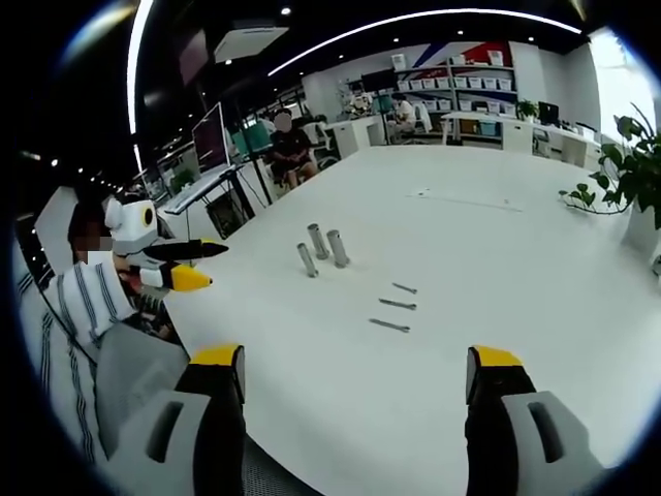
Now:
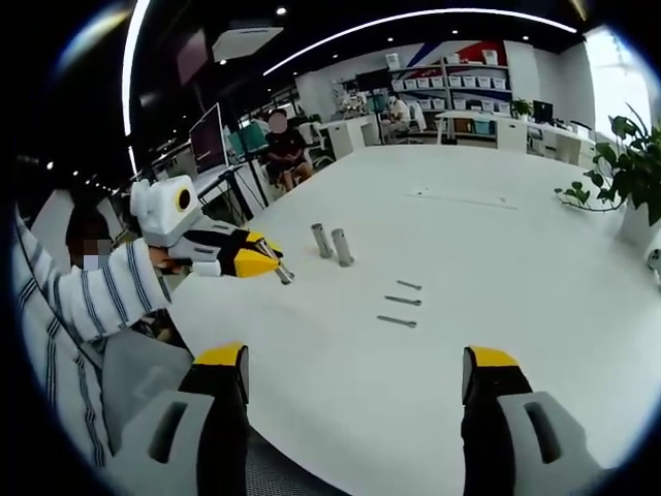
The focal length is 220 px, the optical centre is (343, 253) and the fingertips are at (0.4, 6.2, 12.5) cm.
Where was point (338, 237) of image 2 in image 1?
[334, 238]
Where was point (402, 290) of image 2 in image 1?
[398, 294]
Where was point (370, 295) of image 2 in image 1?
[365, 298]
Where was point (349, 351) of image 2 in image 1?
[341, 355]
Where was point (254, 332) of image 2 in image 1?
[250, 332]
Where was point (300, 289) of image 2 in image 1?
[295, 291]
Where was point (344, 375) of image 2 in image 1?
[335, 379]
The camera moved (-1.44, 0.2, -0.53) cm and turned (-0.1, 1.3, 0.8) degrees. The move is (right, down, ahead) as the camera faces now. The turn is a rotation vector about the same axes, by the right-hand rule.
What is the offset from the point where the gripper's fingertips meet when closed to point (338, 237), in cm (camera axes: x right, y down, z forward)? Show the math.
Match in image 1: (334, 238)
Lens distortion: small
Corrected for the turn = (334, 238) rotated by (0.1, -1.3, -0.8) degrees = (329, 238)
Disparity in x = 329 - 338 = -9 px, too small to triangulate
Depth ≈ 34.6 cm
Right of the camera = (x - centre x) · depth / focal length = (338 - 343) · 34.6 / 220 = -0.8 cm
Down from the camera = (y - centre y) · depth / focal length = (237 - 253) · 34.6 / 220 = -2.5 cm
Offset = (right, down, depth) - fingertips = (-0.8, -2.5, 34.6) - (0.4, 6.2, 12.5) = (-1.2, -8.7, 22.1) cm
Between the fingers? no
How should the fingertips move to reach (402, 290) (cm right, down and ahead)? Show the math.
Match in image 1: (398, 294)
Lens distortion: small
Corrected for the turn = (398, 294) rotated by (0.1, -1.3, -0.8) degrees = (393, 293)
Disparity in x = 393 - 402 = -9 px, too small to triangulate
Depth ≈ 30.5 cm
Right of the camera ≈ 8.5 cm
Down from the camera ≈ 5.4 cm
Offset = (right, down, depth) - fingertips = (8.5, 5.4, 30.5) - (0.4, 6.2, 12.5) = (8.1, -0.8, 18.0) cm
Between the fingers? no
